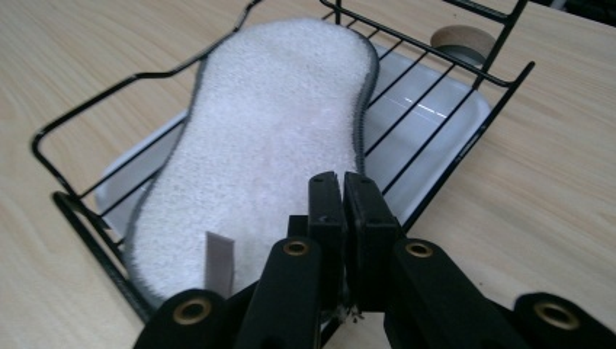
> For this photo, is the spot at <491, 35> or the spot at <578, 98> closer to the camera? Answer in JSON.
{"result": "spot at <578, 98>"}
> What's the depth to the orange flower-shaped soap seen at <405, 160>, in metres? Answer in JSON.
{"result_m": null}
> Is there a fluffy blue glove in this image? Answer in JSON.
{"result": false}
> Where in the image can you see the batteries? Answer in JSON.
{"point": null}
